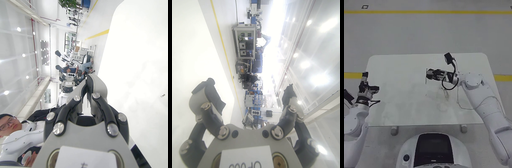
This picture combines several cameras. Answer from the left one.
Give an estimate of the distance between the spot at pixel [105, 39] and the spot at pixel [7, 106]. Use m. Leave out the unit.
6.38
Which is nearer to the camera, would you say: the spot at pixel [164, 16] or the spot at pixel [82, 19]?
spot at pixel [164, 16]
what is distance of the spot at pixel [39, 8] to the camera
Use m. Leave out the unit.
4.93
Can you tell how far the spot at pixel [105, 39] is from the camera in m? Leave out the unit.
1.93
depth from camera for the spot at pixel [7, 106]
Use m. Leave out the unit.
4.54
